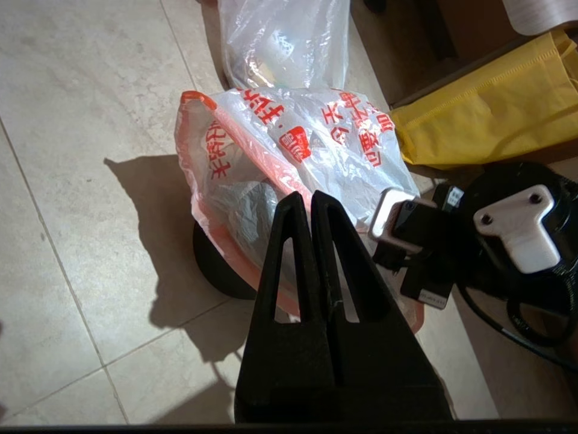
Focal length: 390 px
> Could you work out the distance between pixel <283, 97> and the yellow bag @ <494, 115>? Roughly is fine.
It comes to 593 mm.
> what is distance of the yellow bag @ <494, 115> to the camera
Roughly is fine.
Looks like 833 mm.
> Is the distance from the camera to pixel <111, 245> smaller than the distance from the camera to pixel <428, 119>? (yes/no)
yes
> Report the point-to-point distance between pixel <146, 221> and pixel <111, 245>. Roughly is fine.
roughly 63 mm
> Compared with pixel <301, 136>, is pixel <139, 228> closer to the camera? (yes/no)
no
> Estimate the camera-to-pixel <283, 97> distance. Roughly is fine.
431 mm from the camera.
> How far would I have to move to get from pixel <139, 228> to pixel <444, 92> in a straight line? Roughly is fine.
The distance is about 703 mm.
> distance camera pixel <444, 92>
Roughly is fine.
I'd estimate 883 mm.
